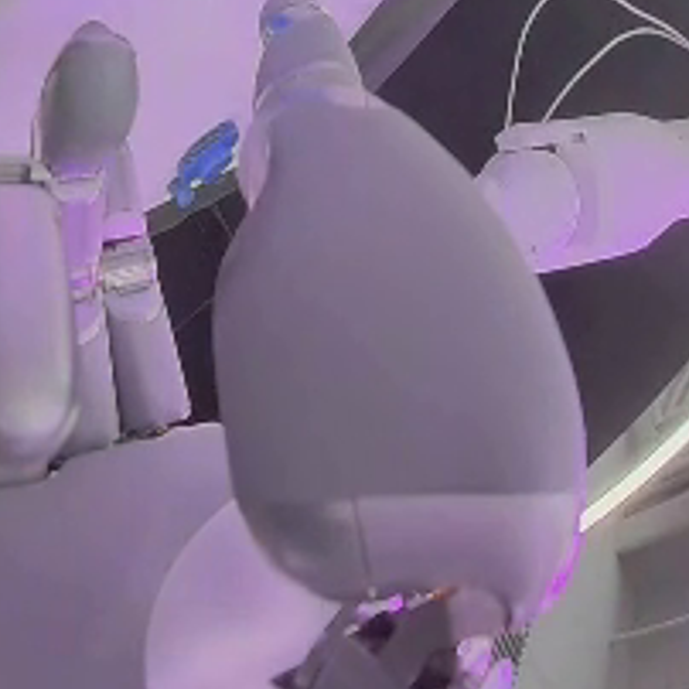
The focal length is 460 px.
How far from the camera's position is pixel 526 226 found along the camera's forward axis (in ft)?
1.307

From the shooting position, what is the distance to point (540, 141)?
1.343 feet

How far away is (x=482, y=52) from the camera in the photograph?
741 mm

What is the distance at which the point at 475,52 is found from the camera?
743 millimetres

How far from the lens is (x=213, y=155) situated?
1.102 feet

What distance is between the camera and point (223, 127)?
13.02 inches

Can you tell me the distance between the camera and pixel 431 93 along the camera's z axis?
79.2 cm
